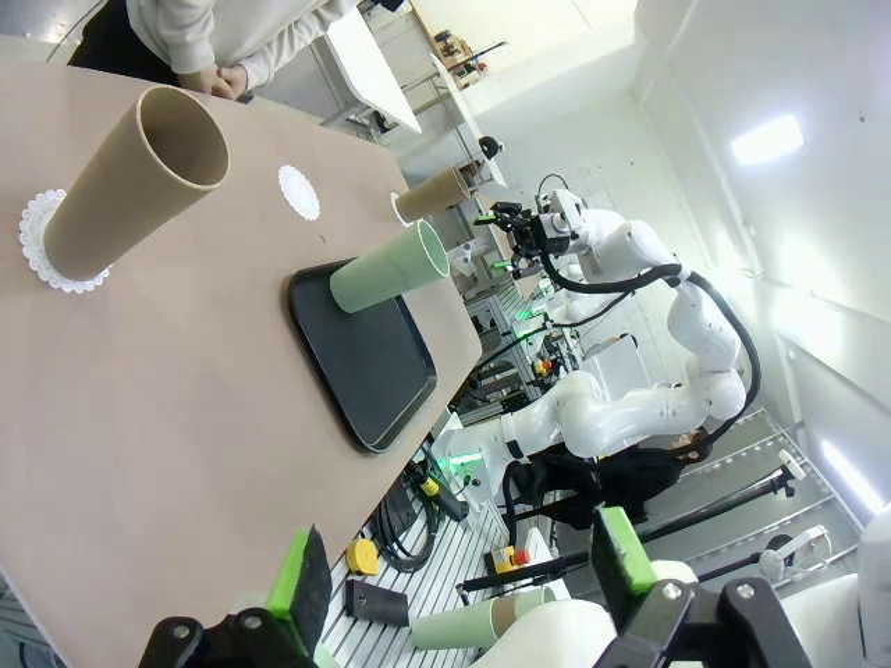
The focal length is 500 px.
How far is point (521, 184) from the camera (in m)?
5.113
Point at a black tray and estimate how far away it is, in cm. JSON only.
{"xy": [369, 355], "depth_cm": 73.9}
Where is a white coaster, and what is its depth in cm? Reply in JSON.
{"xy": [298, 191], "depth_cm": 72.7}
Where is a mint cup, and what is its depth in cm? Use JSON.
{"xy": [412, 260], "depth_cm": 64.5}
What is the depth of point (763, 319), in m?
4.003
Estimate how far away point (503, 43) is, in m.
3.937
